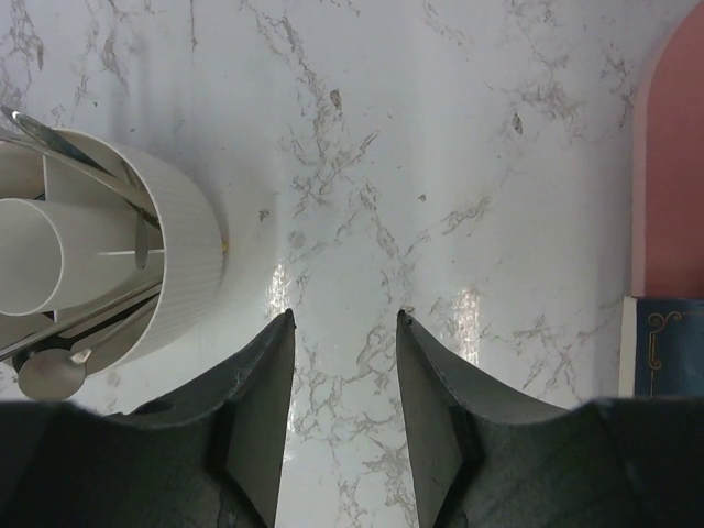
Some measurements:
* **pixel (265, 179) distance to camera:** 32.4 centimeters
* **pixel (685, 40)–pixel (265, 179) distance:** 28.0 centimeters
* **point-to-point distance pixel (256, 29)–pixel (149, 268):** 19.6 centimeters
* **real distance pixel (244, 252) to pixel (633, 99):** 29.0 centimeters
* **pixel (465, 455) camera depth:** 6.2 centimeters
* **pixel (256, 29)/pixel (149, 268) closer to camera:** pixel (149, 268)
